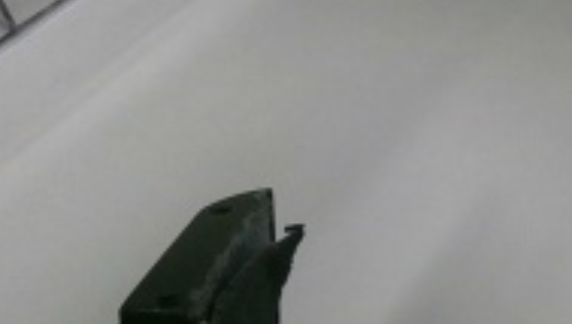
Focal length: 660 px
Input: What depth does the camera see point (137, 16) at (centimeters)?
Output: 24.8 cm
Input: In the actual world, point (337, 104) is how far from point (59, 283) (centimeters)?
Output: 10.0 cm
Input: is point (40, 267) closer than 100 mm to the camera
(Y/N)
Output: N
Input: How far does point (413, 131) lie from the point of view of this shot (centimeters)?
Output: 21.7 cm
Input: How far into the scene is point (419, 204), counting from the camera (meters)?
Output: 0.201 m
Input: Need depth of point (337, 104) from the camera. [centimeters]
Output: 22.4 cm
